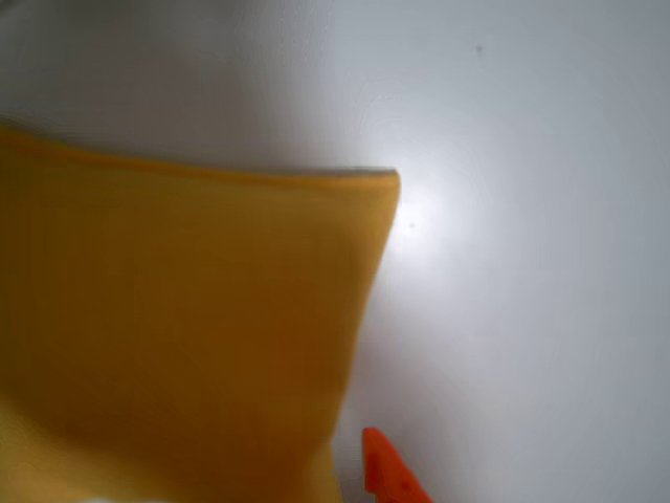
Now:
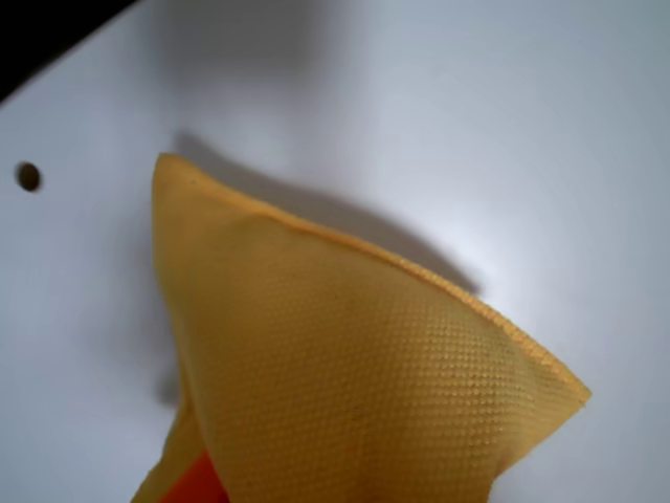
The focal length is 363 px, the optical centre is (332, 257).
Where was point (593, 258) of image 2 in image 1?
[584, 255]
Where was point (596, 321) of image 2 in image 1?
[575, 309]
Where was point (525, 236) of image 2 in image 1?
[526, 235]
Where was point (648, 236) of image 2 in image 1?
[636, 236]
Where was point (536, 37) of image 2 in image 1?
[571, 30]
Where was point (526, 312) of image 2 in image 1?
[516, 303]
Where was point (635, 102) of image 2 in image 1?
[653, 108]
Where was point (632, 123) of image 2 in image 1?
[646, 129]
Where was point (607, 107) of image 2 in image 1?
[626, 111]
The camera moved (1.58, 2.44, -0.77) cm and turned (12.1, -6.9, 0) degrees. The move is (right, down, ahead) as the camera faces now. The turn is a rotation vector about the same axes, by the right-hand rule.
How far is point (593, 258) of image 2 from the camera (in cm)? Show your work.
In image 1: (584, 255)
Lens distortion: small
Without the rotation = (584, 255) rotated by (-12.1, 6.9, 0) degrees = (662, 337)
Disparity in y = 337 - 258 = 79 px
Pixels from centre = 337 - 257 = 80 px
Depth = (focal length * move down - pixels from centre * move ahead) / disparity = (363 * 2.44 - 80 * (-0.77)) / 79 = (885.72 - (-61.6)) / 79 = 947.32 / 79 = 12.0 cm
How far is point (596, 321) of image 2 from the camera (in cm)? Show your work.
In image 1: (575, 309)
Lens distortion: small
Without the rotation = (575, 309) rotated by (-12.1, 6.9, 0) degrees = (662, 401)
Disparity in y = 401 - 321 = 80 px
Pixels from centre = 401 - 257 = 144 px
Depth = (focal length * move down - pixels from centre * move ahead) / disparity = (363 * 2.44 - 144 * (-0.77)) / 80 = (885.72 - (-110.88)) / 80 = 996.6 / 80 = 12.5 cm
